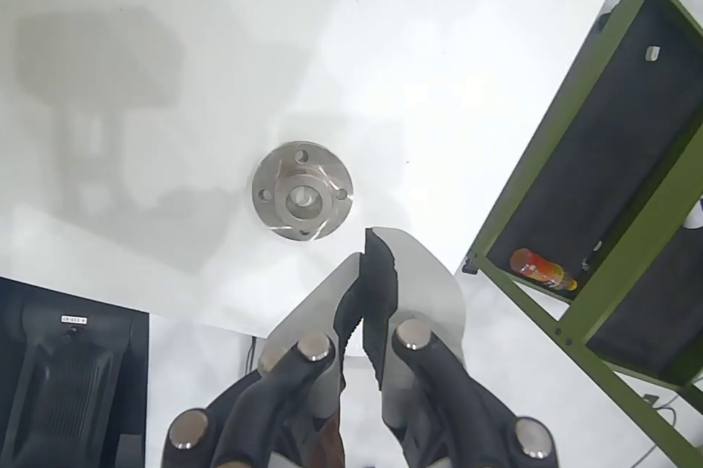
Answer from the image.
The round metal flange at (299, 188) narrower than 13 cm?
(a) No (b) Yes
b
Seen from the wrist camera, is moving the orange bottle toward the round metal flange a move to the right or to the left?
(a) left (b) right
a
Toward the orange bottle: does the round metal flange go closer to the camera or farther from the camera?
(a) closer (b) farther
b
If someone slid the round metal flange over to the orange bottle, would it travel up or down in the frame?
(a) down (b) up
a
